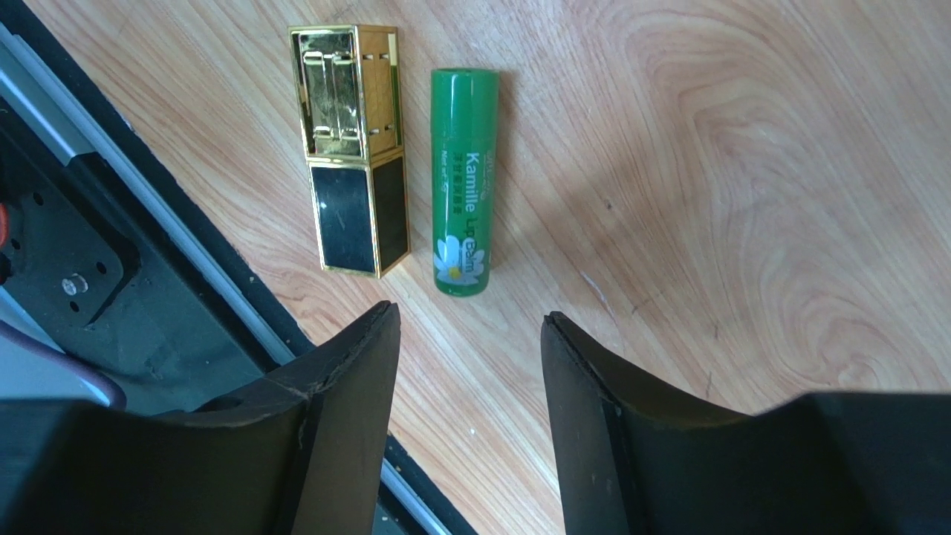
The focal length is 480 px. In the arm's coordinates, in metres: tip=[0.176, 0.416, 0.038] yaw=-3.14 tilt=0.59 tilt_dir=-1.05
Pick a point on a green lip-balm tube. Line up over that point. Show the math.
Green lip-balm tube: pixel (463, 114)
Spot straight below the gripper: (487, 292)
Gap right in the image ~ -0.002 m
Gap up in the image ~ 0.061 m
Image right, in the arm's axes = (cos(yaw), sin(yaw)) = (cos(-3.14), sin(-3.14)) = (-1.000, -0.002)
Image up, in the arm's axes = (-sin(yaw), cos(yaw)) = (0.002, -1.000)
Move = gap right * image right + gap up * image up = -0.002 * (-1.000, -0.002) + 0.061 * (0.002, -1.000) = (0.002, -0.061) m
New position = tip + move = (0.176, 0.416) + (0.002, -0.061) = (0.178, 0.355) m
Length of the move = sqrt(0.002**2 + (-0.061)**2) = 0.061 m
Lined up before moving (within 0.02 m)? 0.061 >= 0.02, so no
